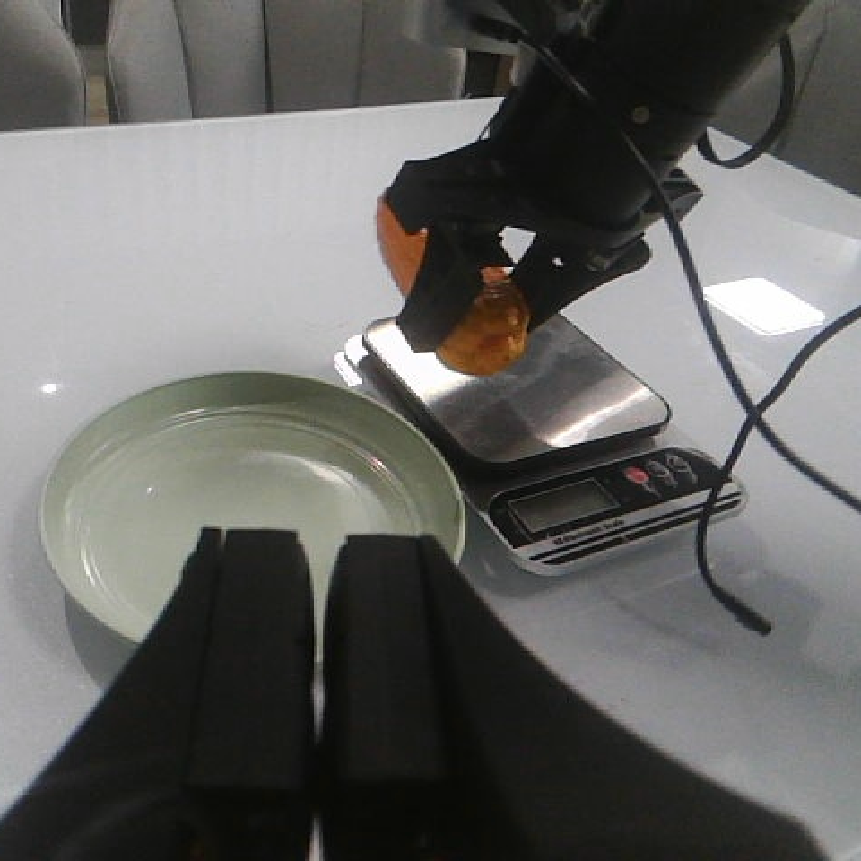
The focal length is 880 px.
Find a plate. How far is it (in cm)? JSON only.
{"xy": [221, 449], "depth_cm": 46.9}
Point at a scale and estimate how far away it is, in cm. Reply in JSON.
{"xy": [564, 456], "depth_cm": 45.3}
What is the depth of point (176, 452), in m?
0.461
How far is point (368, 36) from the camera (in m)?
1.199
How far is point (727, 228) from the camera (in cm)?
79.0
